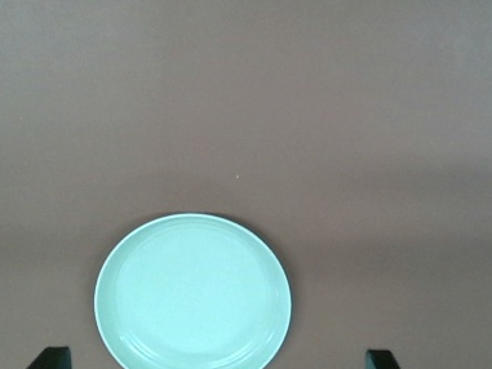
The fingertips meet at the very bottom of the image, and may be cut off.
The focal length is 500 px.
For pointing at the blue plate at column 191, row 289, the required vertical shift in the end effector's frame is down.
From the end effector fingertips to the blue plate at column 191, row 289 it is 37 cm.
